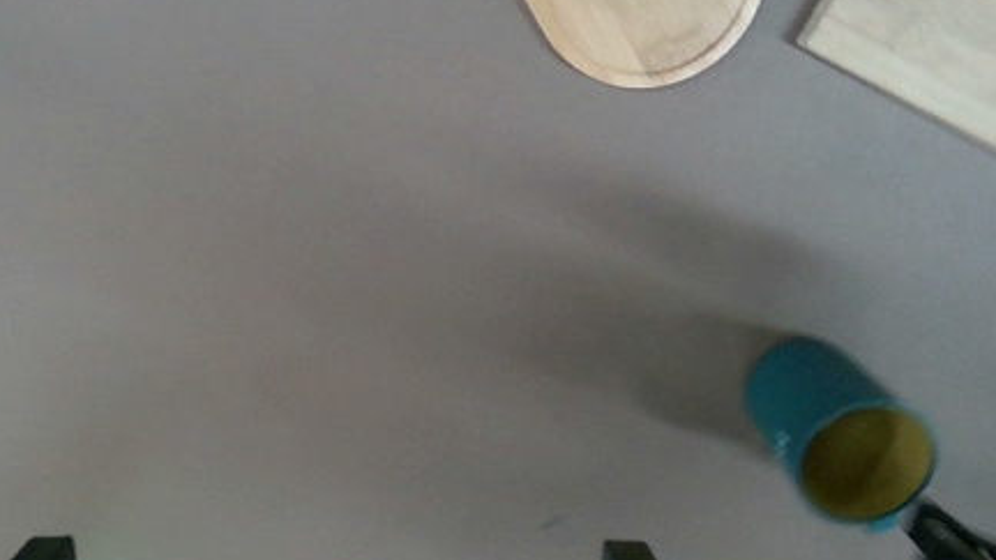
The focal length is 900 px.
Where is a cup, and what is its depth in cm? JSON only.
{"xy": [844, 439], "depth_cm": 54.6}
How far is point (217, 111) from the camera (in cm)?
56.0
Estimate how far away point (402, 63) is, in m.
0.548
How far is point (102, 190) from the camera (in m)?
0.578
